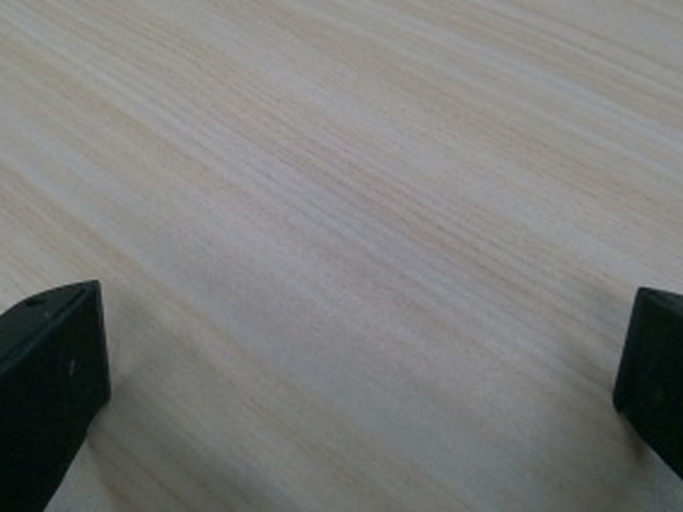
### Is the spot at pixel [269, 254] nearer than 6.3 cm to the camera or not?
nope

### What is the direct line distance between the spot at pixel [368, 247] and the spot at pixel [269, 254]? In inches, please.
0.8

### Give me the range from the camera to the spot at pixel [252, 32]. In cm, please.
13.9

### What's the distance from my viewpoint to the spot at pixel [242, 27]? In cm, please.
14.0

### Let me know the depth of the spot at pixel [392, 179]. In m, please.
0.119

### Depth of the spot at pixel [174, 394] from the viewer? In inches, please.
3.7

